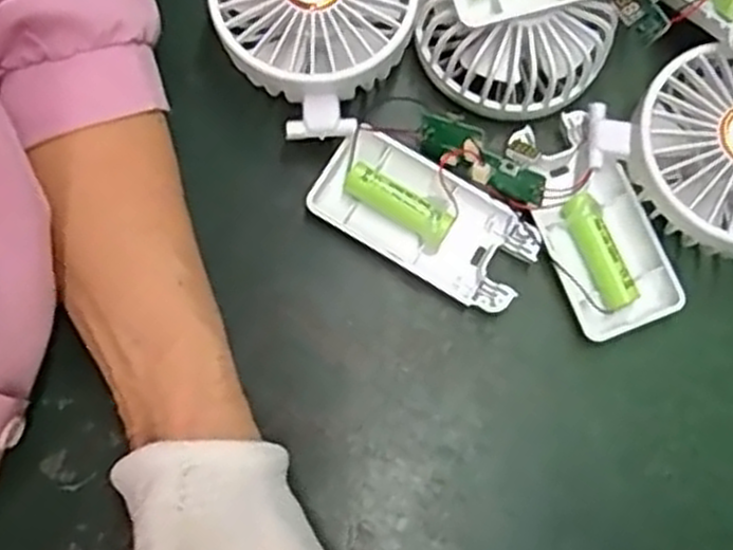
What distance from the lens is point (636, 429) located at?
1.141 feet

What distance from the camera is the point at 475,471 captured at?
347mm

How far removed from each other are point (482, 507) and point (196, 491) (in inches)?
4.81

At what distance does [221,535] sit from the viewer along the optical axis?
0.901 feet

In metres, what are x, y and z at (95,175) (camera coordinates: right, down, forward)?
(-0.099, -0.038, 0.309)

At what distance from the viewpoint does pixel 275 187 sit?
373 millimetres

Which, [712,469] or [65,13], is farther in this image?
[712,469]

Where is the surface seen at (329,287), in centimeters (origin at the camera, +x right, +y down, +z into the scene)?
(-1.5, 0.4, 35.9)

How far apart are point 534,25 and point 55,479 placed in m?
0.26

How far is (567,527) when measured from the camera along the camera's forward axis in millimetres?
342

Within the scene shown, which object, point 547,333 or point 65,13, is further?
point 547,333

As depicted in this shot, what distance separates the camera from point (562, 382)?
0.35 metres

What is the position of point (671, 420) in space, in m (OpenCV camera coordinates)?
(0.125, 0.058, 0.348)

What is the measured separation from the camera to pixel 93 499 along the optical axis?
34.6 centimetres

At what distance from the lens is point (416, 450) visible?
349 mm

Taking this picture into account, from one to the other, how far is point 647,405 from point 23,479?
250 millimetres

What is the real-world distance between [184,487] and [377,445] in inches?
3.72

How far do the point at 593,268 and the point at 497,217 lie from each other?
0.05 meters

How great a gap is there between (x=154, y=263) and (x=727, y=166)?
227 millimetres

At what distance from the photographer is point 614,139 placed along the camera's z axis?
0.35 metres

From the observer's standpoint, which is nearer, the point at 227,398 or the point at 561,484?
the point at 227,398
